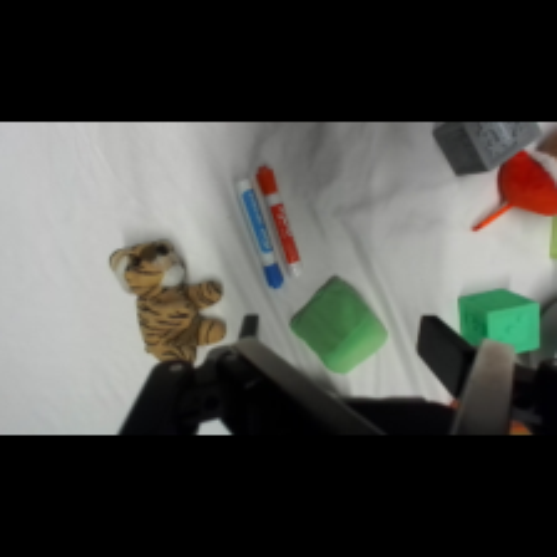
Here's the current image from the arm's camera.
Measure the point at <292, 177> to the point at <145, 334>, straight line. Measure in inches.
About 8.8 inches, straight-line.
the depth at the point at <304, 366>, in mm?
About 378 millimeters.
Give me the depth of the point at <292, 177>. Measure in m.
About 0.324 meters.
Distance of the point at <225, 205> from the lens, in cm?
32.9 centimeters from the camera.
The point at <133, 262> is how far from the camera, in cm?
Around 29.3 centimeters.
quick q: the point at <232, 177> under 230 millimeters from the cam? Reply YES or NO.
NO
